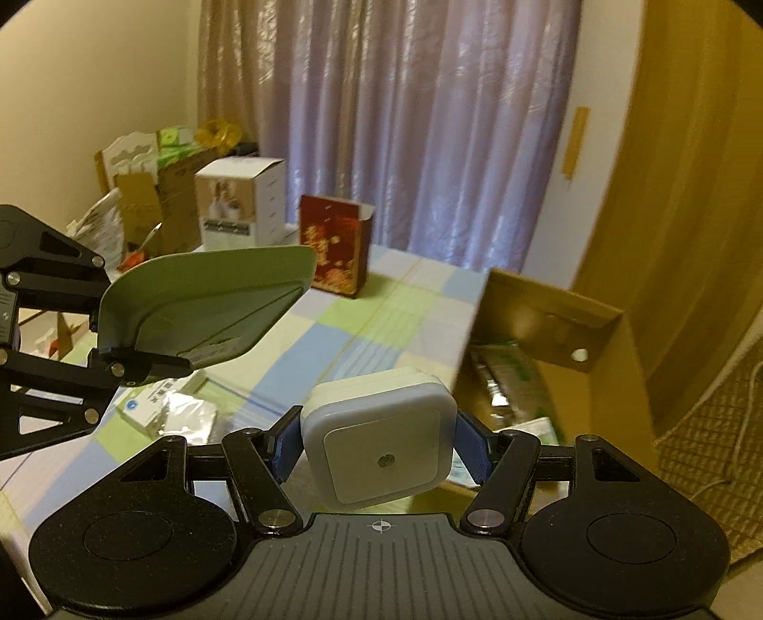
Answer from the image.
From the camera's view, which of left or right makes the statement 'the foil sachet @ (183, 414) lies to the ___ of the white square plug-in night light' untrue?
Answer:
Right
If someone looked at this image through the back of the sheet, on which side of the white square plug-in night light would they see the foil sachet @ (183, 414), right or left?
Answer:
Right
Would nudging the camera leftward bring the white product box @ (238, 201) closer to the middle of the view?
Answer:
Yes
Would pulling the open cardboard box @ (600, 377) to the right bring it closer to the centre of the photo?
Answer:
No
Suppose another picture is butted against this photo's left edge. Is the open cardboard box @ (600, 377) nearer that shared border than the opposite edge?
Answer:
No
